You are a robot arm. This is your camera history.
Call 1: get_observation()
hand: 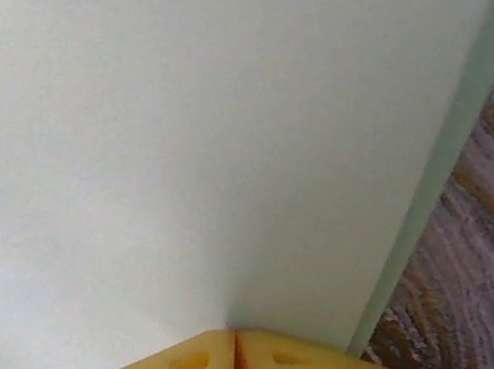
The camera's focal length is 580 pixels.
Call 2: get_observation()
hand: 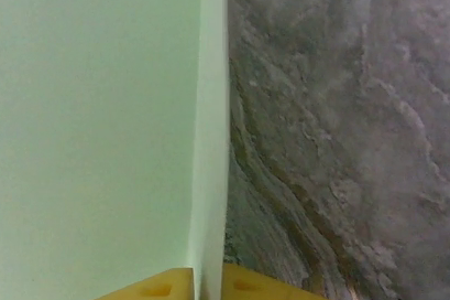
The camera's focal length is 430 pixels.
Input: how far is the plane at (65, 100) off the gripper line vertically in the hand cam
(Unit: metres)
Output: up 0.014m
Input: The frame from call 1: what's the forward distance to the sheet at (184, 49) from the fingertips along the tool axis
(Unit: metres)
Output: 0.005m
